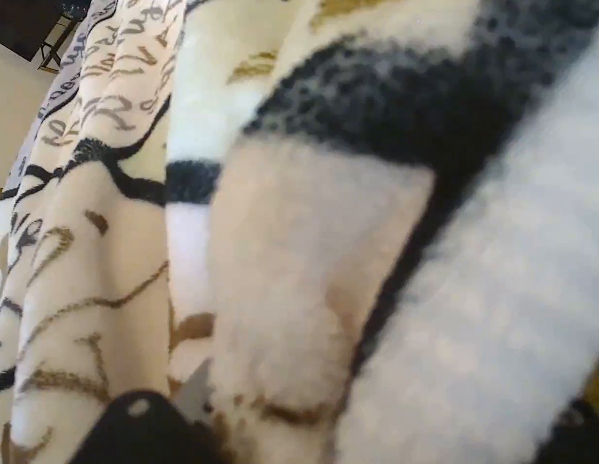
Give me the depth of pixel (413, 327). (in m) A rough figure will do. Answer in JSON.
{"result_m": 0.06}
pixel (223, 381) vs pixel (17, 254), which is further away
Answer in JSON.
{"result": "pixel (17, 254)"}
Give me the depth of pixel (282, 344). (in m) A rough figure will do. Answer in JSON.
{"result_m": 0.07}
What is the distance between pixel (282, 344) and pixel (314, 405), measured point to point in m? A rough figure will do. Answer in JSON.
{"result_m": 0.01}
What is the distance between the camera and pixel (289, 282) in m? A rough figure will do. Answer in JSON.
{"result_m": 0.07}
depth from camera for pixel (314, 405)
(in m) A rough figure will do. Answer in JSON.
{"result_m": 0.07}
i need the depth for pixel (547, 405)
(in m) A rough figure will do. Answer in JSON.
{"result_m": 0.06}
